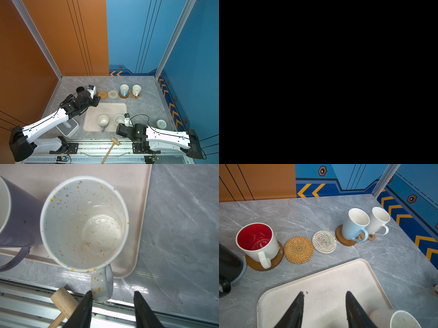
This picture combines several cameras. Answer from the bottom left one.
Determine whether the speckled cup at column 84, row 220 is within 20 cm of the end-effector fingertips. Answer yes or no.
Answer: yes
